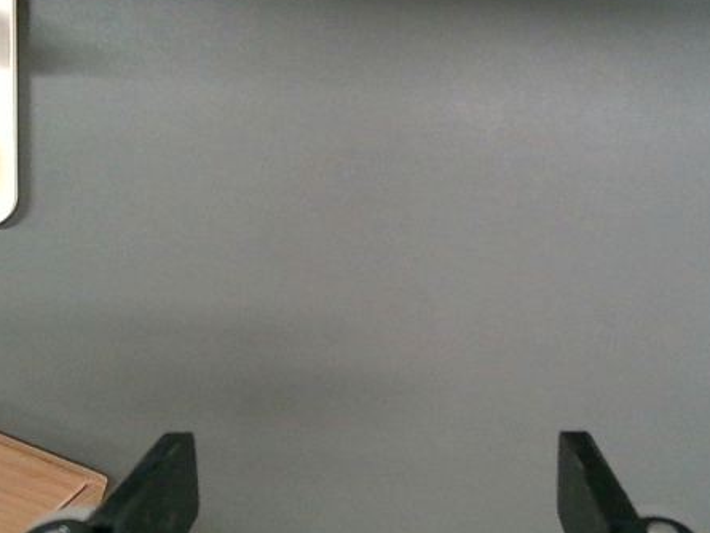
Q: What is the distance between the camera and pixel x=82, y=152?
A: Approximately 609 mm.
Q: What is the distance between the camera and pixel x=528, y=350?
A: Approximately 618 mm.
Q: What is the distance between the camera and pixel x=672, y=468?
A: Approximately 634 mm.
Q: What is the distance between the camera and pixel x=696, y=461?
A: Approximately 631 mm.
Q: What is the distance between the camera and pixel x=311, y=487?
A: Approximately 657 mm.
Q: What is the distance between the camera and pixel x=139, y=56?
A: Approximately 589 mm.
